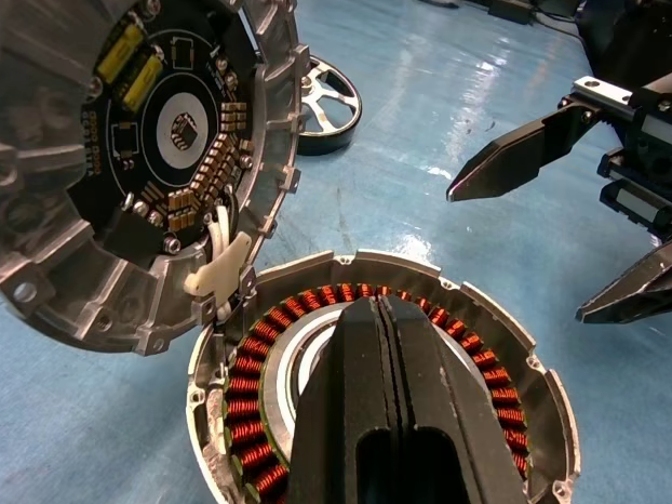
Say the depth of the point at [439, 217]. 0.227 metres
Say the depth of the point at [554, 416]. 0.110 metres
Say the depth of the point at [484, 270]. 0.200 metres
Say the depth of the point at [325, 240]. 0.193 metres
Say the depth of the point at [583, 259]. 0.224 metres
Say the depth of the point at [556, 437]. 0.107 metres
